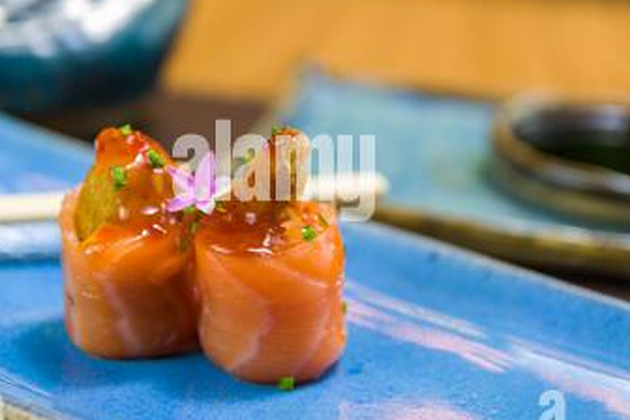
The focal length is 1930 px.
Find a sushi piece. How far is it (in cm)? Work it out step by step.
Location: (272, 274)
Edges: (270, 383), (278, 132)
Span in pixels = √((278 − 270)² + (383 − 132)²) = 251 px
Physical span ≈ 5.4 cm
Depth = focal length × physical span / span in pixels = 1930 × 5.4 / 251 = 41.5 cm
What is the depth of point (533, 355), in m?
0.433
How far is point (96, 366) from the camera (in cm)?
42.1
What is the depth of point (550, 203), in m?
0.537
